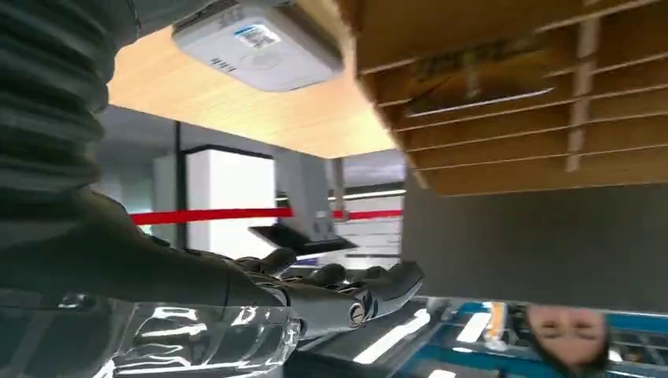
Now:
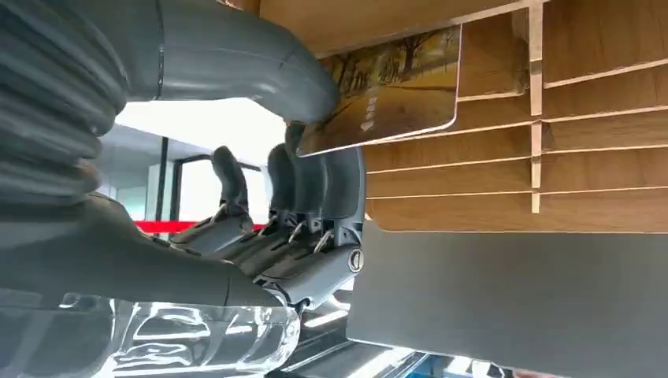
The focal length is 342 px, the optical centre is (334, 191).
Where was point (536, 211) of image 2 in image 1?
[570, 170]
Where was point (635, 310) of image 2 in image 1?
[654, 248]
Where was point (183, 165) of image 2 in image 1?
[188, 156]
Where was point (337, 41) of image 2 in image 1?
[439, 46]
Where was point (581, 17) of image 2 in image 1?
[624, 18]
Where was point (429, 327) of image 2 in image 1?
[475, 278]
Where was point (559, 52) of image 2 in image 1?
[607, 45]
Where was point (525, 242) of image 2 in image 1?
[557, 200]
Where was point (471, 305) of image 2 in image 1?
[512, 256]
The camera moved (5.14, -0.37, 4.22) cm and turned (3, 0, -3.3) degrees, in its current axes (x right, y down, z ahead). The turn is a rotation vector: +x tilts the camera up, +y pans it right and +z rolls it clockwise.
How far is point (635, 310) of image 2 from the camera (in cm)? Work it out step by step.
Match in image 1: (654, 248)
Lens distortion: small
Corrected for the turn = (654, 248) rotated by (-3, 0, 3.3) degrees = (653, 285)
Parallax in y = 285 - 310 = -25 px
Pixels from centre = 285 - 191 = 94 px
Depth = (focal length × move down - pixels from centre × move ahead) / parallax = (342 × (-0.37) - 94 × 4.22) / (-25) = (-126.54 - 396.68) / (-25) = -523.22 / (-25) = 20.9 cm
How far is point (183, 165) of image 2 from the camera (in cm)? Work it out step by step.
Match in image 1: (188, 156)
Lens distortion: small
Corrected for the turn = (188, 156) rotated by (-3, 0, 3.3) degrees = (190, 166)
Parallax in x = 190 - 183 = 7 px, too small to triangulate
Depth by eye ≈ 350.0 cm
